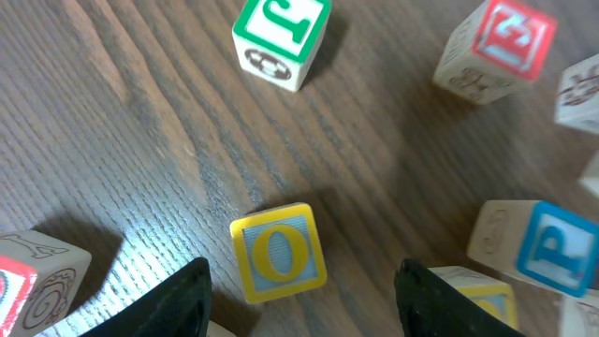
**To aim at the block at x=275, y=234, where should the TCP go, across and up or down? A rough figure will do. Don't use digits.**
left: eight millimetres / up: five millimetres

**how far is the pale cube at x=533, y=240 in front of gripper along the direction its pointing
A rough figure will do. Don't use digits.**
twenty millimetres

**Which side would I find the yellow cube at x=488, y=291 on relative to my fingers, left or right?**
right

